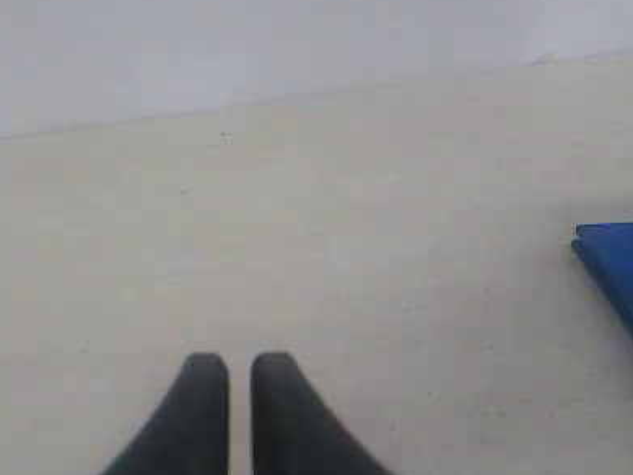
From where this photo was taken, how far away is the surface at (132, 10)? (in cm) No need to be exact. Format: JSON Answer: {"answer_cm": 62}
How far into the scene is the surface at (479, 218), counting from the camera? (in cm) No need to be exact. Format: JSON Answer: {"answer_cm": 52}
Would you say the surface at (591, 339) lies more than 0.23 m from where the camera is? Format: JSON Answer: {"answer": true}
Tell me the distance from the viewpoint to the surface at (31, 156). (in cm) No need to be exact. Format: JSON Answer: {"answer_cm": 61}
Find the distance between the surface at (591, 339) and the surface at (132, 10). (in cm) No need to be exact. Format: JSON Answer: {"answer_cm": 41}
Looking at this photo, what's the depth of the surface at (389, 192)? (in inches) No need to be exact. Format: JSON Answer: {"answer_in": 22}
